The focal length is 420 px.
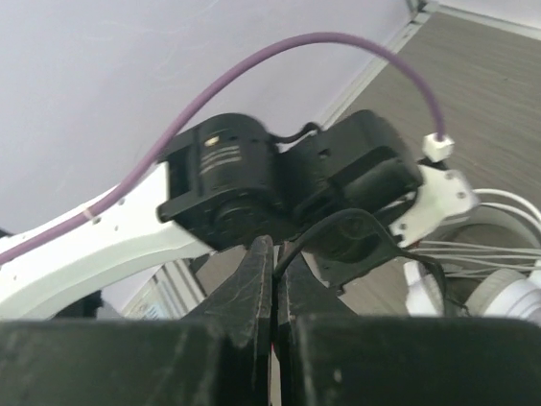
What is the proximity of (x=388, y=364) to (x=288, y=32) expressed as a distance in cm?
78.9

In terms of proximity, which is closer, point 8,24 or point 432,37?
point 8,24

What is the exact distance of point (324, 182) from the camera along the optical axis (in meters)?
0.267

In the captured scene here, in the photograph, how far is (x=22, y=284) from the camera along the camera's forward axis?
0.291 metres

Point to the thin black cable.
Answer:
[305, 236]

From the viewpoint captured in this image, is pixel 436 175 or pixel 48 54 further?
pixel 48 54

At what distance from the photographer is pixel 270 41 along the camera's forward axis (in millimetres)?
745

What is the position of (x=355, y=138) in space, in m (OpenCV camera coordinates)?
(0.055, -0.042, 0.267)

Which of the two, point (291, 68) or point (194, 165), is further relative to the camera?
point (291, 68)

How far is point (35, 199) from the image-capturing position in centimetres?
68.7

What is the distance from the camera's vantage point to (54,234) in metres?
0.289

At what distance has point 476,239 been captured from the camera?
566 millimetres

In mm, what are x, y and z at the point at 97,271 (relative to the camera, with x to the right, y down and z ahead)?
(-119, 47, 289)

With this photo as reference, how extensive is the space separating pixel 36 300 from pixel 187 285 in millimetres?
546

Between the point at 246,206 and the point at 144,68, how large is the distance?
0.498 metres

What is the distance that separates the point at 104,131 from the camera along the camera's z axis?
2.237ft

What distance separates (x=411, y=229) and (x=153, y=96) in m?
0.506

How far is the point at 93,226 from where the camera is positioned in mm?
284
